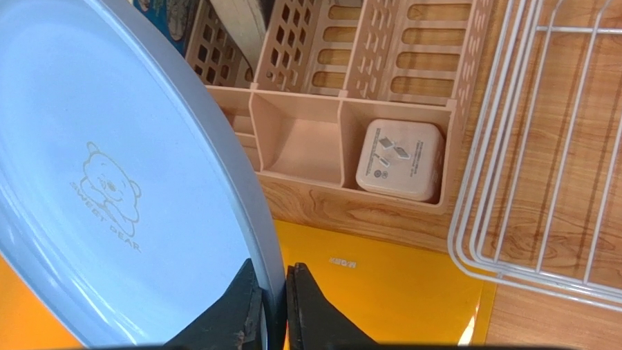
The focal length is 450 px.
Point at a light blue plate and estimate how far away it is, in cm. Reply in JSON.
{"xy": [74, 126], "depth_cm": 18.3}
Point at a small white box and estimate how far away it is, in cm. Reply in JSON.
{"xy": [403, 149], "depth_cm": 34.0}
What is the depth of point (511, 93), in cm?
36.9
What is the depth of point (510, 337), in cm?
34.9
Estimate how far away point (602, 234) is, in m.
0.332
